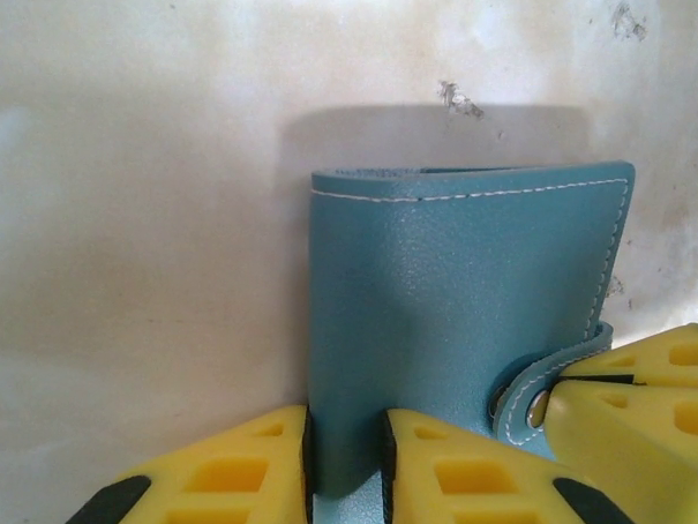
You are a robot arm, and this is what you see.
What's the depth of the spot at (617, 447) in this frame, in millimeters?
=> About 80mm
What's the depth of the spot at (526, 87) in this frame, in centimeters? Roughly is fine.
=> About 10cm
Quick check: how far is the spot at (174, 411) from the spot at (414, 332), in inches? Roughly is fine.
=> About 2in
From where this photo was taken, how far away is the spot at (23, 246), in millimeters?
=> About 64mm
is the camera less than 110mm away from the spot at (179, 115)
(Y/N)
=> Y
